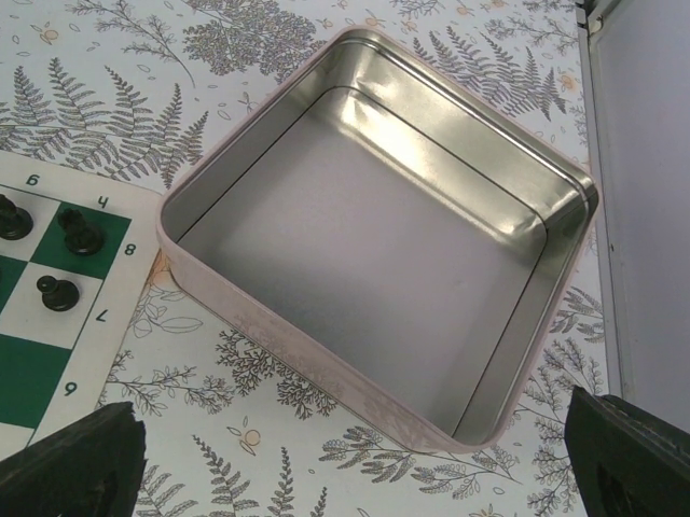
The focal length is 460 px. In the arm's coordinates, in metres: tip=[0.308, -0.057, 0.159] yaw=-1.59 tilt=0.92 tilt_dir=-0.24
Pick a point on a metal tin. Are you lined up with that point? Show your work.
Metal tin: at (374, 226)
Going straight down, the gripper lands at: (284, 457)
Error right in the picture: about 0.045 m
Error up in the picture: about 0.134 m
Picture right, in the arm's axes = (cos(yaw), sin(yaw)) = (cos(-1.59), sin(-1.59)) = (-0.019, -1.000)
Picture up, in the arm's axes = (-sin(yaw), cos(yaw)) = (1.000, -0.019)
Move = error right * picture right + error up * picture up = 0.045 * (-0.019, -1.000) + 0.134 * (1.000, -0.019) = (0.133, -0.048) m
Target = tip + move = (0.308, -0.057) + (0.133, -0.048) = (0.441, -0.105) m
Length of the move = sqrt(0.133^2 + (-0.048)^2) = 0.141 m
Lined up (within 0.02 m)? 0.141 >= 0.02, so no
